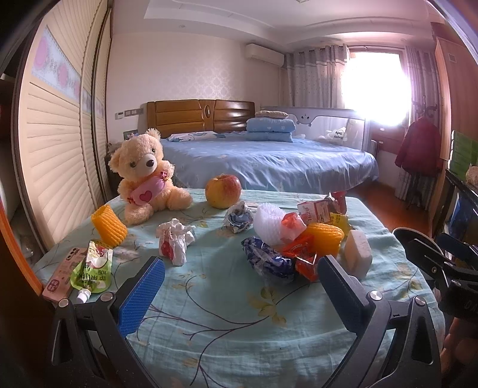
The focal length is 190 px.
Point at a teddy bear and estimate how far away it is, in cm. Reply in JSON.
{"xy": [145, 176], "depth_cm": 40.5}
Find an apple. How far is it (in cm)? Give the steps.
Position in the image: (223, 191)
Endpoints: (206, 197), (241, 186)
Apparent size = √((241 - 206)² + (197 - 186)²) = 37 px
Actual size ≈ 10.2 cm
Distance = focal length · actual size / apparent size = 190 · 10.2 / 37 = 52.4 cm
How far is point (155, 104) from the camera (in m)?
2.006
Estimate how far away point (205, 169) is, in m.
0.772
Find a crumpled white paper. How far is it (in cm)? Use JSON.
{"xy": [175, 240], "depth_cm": 31.1}
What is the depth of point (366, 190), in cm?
165.5
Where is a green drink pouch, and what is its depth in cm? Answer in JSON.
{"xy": [91, 269], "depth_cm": 22.0}
